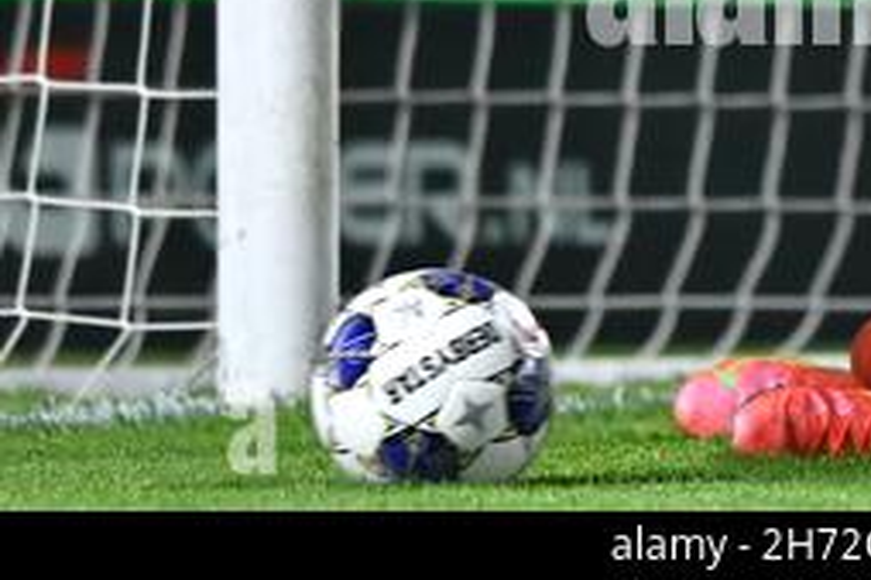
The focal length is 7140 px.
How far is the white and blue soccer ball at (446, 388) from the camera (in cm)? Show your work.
Edges: (310, 377), (554, 377)
Actual span ≈ 30.3 cm
Span in the image = 554 − 310 = 244 px
Depth = focal length × actual span ÷ span in the image = 7140 × 30.3 ÷ 244 = 886.6 cm
